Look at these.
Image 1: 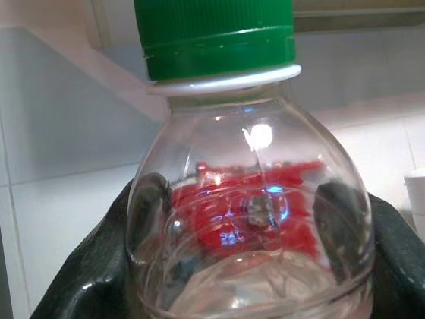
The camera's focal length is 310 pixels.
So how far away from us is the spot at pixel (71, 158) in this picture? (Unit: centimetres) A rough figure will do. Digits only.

55

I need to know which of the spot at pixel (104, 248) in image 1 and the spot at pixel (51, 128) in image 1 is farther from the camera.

spot at pixel (51, 128) in image 1

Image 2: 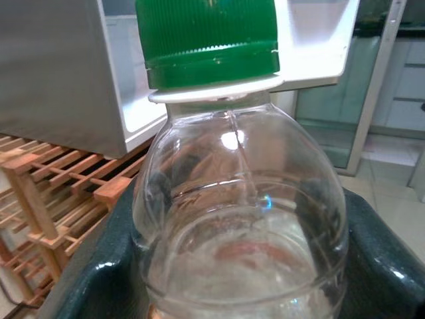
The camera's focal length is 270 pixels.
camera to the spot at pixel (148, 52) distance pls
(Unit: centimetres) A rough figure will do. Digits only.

6

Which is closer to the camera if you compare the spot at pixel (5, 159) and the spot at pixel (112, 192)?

spot at pixel (112, 192)

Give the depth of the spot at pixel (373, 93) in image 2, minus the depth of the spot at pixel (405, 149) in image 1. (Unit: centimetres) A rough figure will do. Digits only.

59

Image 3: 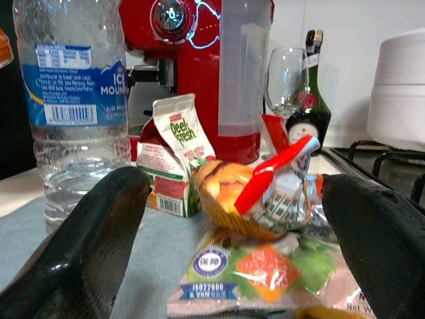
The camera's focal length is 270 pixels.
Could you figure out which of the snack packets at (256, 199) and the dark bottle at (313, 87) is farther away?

dark bottle

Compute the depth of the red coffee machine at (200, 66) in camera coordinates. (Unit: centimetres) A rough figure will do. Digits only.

41

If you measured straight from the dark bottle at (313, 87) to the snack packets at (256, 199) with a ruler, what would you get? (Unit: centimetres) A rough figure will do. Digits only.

43

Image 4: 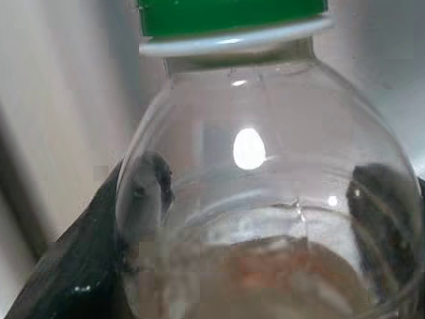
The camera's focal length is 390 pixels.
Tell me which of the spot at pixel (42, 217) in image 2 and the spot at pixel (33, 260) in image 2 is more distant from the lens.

spot at pixel (33, 260) in image 2

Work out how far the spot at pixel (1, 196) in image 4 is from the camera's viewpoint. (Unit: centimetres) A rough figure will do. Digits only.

24

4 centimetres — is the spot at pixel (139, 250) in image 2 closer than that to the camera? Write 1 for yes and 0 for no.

0

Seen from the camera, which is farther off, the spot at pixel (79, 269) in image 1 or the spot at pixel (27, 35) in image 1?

spot at pixel (27, 35) in image 1

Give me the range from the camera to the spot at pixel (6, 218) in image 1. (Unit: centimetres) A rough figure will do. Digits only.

51

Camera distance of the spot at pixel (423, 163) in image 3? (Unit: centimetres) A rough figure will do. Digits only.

40

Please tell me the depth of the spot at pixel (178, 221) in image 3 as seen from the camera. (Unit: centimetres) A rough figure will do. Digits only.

24

